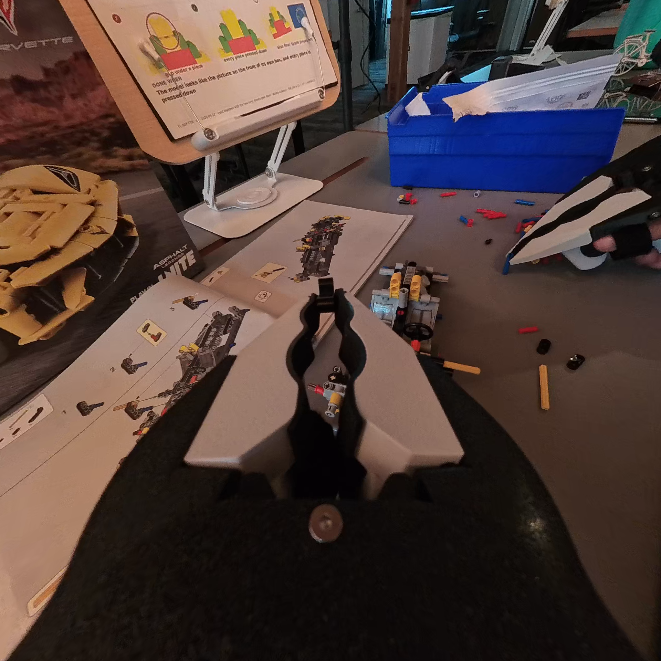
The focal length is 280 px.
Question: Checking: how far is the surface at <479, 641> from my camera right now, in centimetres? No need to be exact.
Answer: 4

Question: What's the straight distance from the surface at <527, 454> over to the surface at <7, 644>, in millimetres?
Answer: 324

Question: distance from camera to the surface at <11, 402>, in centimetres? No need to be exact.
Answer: 26

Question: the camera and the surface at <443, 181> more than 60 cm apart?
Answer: no

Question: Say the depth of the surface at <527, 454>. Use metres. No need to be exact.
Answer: 0.19

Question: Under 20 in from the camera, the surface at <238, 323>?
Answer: yes

